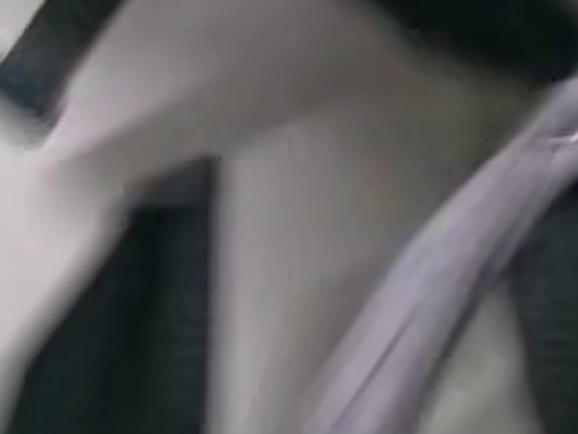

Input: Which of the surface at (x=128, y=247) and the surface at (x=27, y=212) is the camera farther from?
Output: the surface at (x=27, y=212)
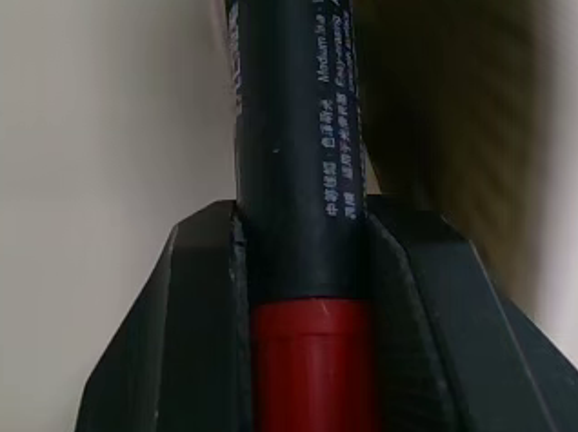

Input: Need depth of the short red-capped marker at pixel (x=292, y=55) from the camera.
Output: approximately 3.7 inches
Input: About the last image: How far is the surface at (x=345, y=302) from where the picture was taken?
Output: approximately 3.3 inches
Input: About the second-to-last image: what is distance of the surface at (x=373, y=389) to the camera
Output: approximately 3.1 inches
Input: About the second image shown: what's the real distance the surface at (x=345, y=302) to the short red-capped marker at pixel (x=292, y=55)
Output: approximately 1.3 inches
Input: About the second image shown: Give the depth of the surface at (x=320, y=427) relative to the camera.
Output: approximately 3.1 inches
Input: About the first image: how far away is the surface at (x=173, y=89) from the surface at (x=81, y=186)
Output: approximately 0.8 inches
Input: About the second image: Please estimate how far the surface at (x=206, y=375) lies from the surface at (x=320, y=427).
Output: approximately 0.9 inches
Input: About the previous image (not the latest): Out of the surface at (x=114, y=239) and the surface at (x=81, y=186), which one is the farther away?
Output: the surface at (x=81, y=186)
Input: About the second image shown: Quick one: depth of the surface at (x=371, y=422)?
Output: approximately 3.2 inches
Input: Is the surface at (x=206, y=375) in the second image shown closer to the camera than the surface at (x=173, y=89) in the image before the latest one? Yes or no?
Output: yes
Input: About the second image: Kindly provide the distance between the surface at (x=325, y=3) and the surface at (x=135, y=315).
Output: approximately 2.0 inches
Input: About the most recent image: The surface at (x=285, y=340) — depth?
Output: approximately 3.2 inches
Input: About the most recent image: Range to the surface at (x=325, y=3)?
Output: approximately 3.9 inches
